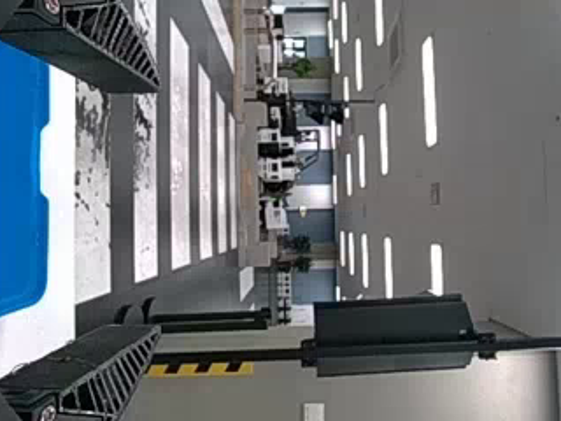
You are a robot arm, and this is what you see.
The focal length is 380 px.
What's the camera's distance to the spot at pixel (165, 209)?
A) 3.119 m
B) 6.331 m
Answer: A
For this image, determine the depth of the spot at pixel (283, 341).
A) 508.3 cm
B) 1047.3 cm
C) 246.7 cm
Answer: C
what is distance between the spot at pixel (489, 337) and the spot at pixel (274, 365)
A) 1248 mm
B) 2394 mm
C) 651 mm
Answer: A
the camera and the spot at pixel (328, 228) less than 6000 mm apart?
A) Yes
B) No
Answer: B
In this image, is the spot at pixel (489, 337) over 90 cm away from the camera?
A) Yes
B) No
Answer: A
